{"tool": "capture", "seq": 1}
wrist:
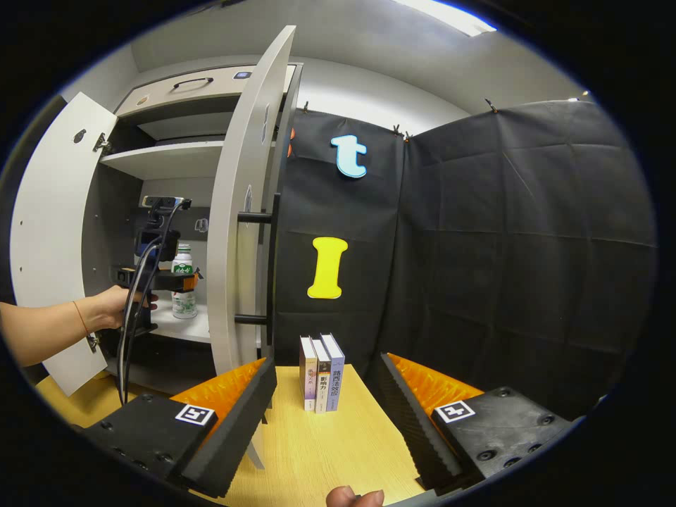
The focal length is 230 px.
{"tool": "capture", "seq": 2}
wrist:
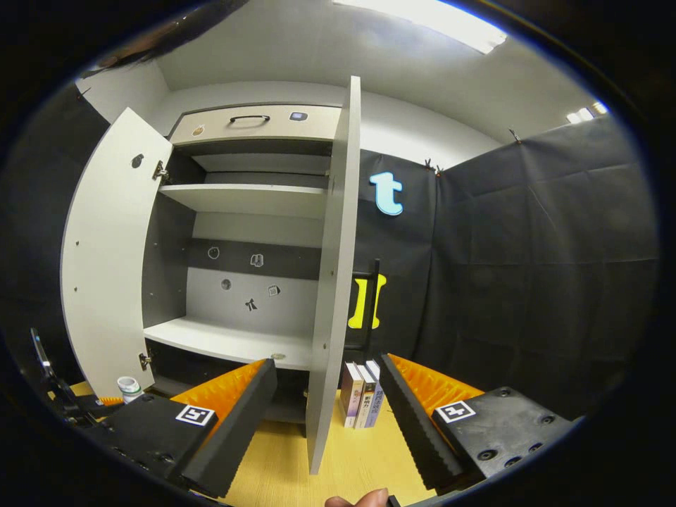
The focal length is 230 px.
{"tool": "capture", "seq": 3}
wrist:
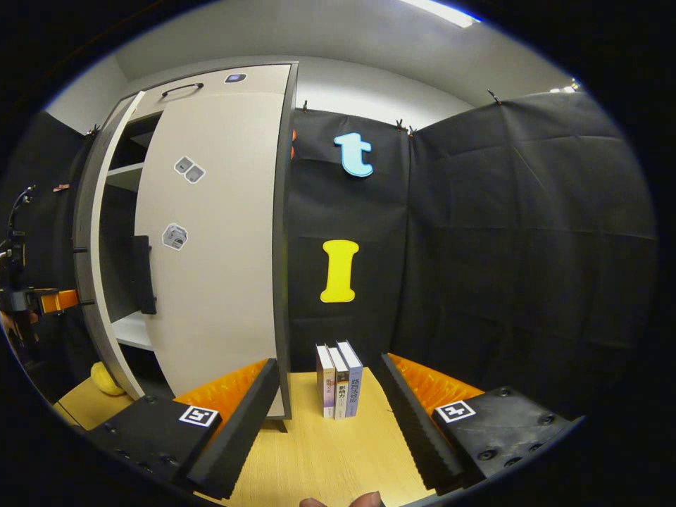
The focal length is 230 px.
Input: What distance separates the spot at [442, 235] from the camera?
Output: About 94.3 centimetres
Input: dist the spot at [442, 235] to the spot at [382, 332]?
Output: About 66.1 centimetres
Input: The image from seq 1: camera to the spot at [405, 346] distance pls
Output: About 101.2 centimetres
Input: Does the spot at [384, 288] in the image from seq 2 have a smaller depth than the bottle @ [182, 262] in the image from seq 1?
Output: No
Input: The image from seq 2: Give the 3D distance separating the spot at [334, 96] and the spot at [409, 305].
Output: About 240.2 centimetres
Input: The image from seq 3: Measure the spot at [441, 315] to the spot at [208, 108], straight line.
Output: About 113.3 centimetres
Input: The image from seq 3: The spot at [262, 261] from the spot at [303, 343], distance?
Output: About 79.8 centimetres
